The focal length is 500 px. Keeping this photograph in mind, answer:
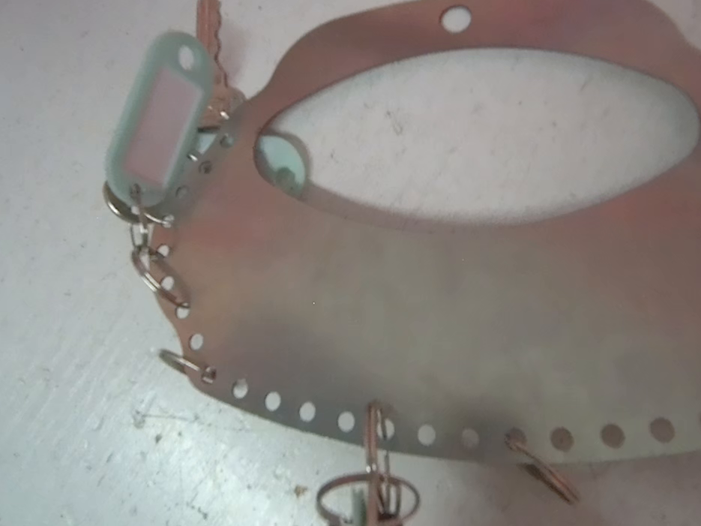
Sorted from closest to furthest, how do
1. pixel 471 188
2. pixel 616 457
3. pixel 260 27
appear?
1. pixel 616 457
2. pixel 471 188
3. pixel 260 27

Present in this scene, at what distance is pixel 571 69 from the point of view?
0.445ft

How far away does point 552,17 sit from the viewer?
0.454 ft

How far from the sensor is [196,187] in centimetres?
15.5

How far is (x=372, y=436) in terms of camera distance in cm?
12.9

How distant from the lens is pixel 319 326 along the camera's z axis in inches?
5.47

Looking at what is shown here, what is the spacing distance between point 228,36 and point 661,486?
17.2cm

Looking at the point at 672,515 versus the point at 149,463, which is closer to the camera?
the point at 672,515

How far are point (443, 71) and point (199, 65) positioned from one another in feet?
0.25

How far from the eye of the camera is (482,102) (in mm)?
141

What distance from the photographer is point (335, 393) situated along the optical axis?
135 mm

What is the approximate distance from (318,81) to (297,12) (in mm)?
25

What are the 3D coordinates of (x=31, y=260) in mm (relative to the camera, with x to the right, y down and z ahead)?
(-110, -1, 175)

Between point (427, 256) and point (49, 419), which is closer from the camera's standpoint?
point (427, 256)

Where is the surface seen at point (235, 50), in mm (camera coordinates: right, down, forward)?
(-38, -66, 166)

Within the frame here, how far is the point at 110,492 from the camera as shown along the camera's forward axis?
15.5cm

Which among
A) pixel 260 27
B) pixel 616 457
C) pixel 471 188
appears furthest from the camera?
pixel 260 27

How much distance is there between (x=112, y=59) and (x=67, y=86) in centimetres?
2.0

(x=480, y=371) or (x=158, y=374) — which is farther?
(x=158, y=374)

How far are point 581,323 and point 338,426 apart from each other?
66 mm

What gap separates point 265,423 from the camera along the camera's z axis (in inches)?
5.69

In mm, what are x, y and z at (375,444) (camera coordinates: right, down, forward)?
(6, 43, 129)

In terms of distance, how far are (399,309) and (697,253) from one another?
7.2 cm
